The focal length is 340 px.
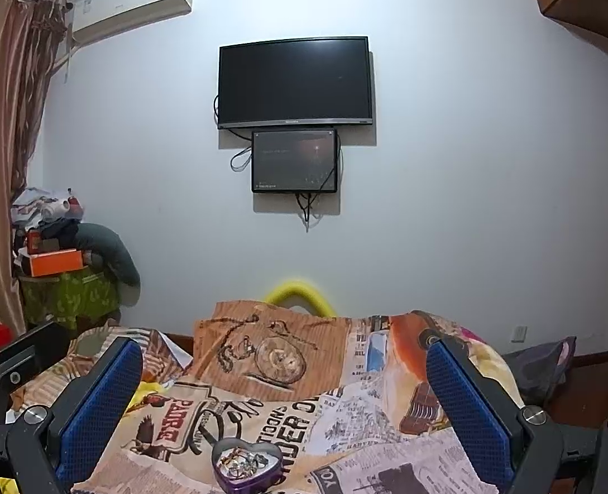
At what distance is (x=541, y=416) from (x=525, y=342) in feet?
6.460

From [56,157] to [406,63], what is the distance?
2.169m

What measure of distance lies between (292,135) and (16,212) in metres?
1.636

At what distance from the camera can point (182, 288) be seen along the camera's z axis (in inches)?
70.12

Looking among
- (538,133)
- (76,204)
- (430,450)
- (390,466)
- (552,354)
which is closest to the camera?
(390,466)

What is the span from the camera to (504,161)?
1.454 m

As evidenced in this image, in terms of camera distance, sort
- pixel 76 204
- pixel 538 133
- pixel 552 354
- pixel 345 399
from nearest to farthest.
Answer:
pixel 345 399
pixel 552 354
pixel 538 133
pixel 76 204

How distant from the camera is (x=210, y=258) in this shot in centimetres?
173.2

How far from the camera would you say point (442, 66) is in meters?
1.426

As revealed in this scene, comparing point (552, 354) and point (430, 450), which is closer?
point (430, 450)

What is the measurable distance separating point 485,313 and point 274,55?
5.425 ft

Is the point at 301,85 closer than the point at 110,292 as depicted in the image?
Yes

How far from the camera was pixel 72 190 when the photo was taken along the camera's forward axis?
5.883 ft

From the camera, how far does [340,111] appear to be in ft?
4.807

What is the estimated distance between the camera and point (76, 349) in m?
1.056

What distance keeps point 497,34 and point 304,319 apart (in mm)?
1701

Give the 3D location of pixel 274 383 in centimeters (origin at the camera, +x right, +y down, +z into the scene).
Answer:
(-6.4, 31.3, 74.8)

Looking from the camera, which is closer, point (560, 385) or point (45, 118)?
point (560, 385)

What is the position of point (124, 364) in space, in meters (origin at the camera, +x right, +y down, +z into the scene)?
(-0.057, 0.038, 0.094)

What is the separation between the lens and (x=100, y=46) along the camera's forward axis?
163.5cm

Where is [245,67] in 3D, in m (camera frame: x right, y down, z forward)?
(-0.271, -0.866, 1.483)

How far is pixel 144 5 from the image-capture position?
142.3cm

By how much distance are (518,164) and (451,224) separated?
1.590 ft
